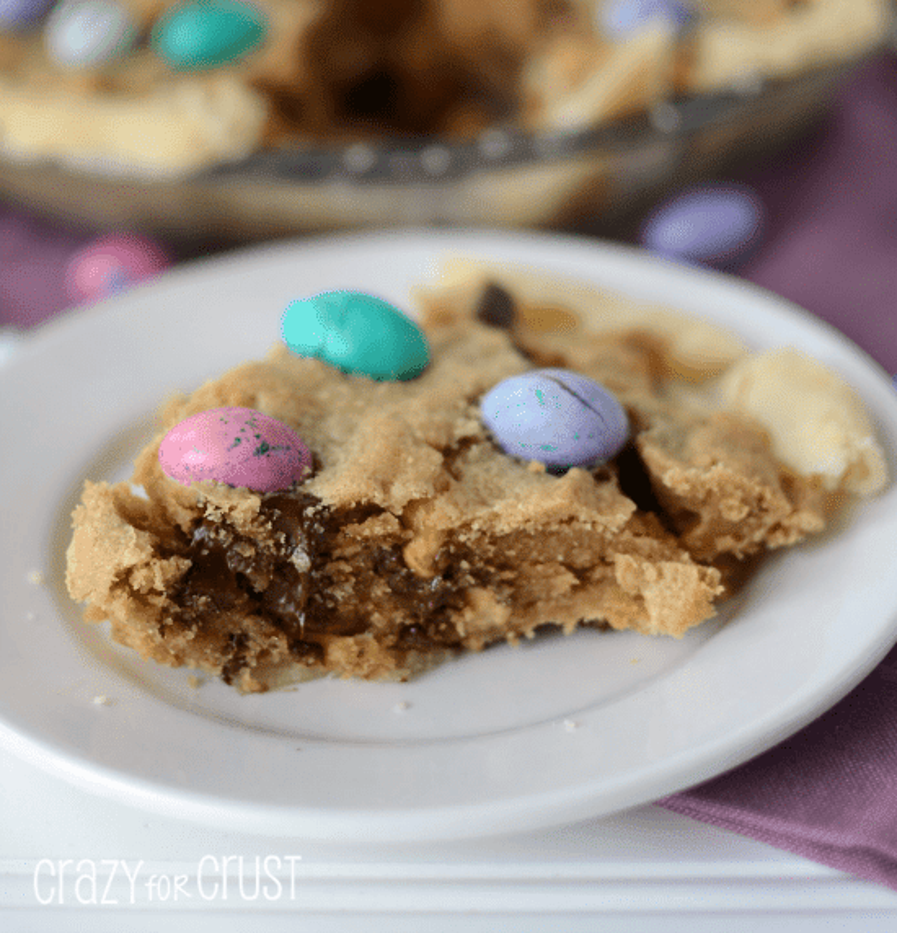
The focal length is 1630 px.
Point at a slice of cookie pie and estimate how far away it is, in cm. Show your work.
Position in the image: (465, 490)
Endpoints: (74, 561), (863, 411)
Apparent size = √((863 − 74)² + (561 − 411)²) = 803 px
Real size ≈ 10.9 cm
Depth = focal length × real size / apparent size = 1630 × 10.9 / 803 = 22.1 cm
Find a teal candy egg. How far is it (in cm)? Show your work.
Position in the image: (356, 335)
Endpoints: (284, 315), (429, 356)
Apparent size = √((429 − 284)² + (356 − 315)²) = 151 px
Real size ≈ 2.2 cm
Depth = focal length × real size / apparent size = 1630 × 2.2 / 151 = 23.7 cm
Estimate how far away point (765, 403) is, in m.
0.239
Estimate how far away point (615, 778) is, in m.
0.188
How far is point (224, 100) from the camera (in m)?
0.300
